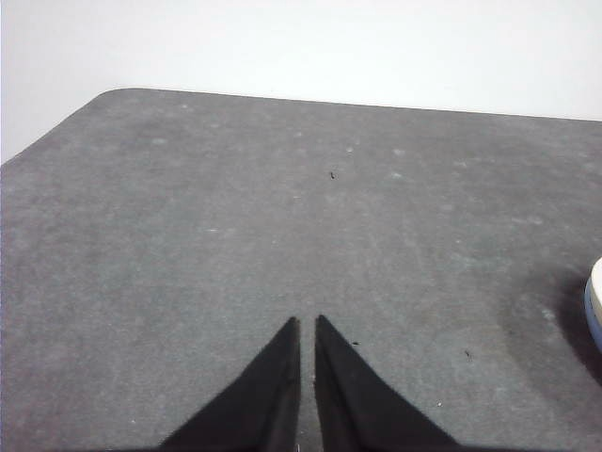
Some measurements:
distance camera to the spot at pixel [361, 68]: 67.8 cm
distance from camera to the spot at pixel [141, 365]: 25.0 cm
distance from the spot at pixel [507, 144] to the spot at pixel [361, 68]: 24.9 cm
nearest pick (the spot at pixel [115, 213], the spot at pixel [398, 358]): the spot at pixel [398, 358]
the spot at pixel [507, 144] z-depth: 60.8 cm
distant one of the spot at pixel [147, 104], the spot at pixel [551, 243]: the spot at pixel [147, 104]
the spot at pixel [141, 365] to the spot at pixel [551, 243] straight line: 35.9 cm
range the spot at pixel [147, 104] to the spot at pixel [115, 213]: 31.4 cm
